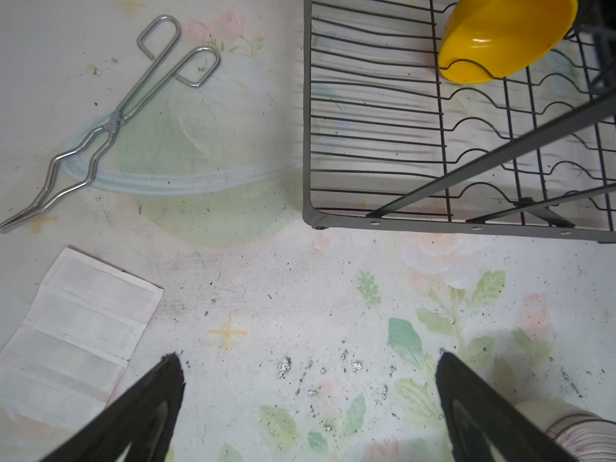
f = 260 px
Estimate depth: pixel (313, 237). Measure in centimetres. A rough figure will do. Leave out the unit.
26
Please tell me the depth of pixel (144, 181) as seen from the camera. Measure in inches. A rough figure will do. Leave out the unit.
10
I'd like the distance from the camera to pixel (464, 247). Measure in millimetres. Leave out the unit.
289
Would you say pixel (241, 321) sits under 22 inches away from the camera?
yes
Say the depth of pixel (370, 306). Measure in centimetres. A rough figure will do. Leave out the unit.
26
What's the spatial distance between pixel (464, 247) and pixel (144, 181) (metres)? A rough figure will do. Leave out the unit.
0.34
